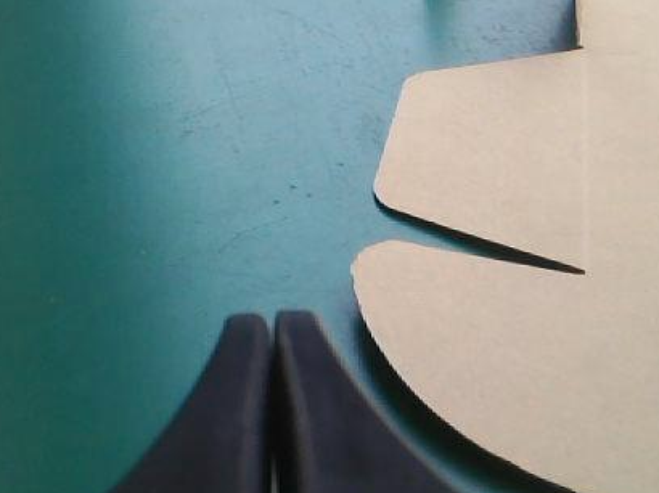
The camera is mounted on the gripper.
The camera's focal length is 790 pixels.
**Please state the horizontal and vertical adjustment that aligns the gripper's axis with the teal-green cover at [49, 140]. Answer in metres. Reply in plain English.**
In the tool frame, pointing the fingers straight at the teal-green cover at [49, 140] calls for a shift of 0.123 m left and 0.079 m down.

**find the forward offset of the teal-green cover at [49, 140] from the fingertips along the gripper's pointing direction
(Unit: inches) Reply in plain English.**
In the pointing direction, the distance still to close between the jaws and the teal-green cover at [49, 140] is 13.2 in.

